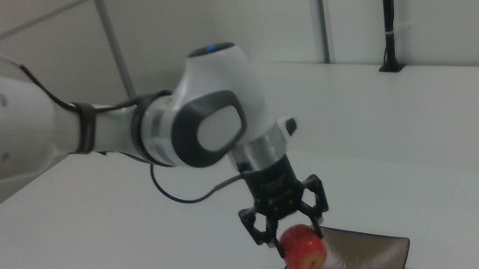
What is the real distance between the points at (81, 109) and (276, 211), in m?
0.318
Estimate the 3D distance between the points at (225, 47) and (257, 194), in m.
0.222
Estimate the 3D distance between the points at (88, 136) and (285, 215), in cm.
31.8
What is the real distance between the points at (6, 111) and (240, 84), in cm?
29.7
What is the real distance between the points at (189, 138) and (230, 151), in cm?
11.1
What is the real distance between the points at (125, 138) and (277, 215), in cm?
25.5
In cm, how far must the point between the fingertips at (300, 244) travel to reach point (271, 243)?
5.6
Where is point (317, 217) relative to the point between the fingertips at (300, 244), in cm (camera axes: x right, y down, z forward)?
2.6, -4.7, -2.6
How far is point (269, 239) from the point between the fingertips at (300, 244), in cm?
6.4
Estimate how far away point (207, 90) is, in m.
0.679
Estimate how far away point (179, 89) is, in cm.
68.3
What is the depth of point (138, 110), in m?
0.717
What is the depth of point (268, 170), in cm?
77.6
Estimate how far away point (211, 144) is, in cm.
66.9
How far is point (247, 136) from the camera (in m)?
0.735
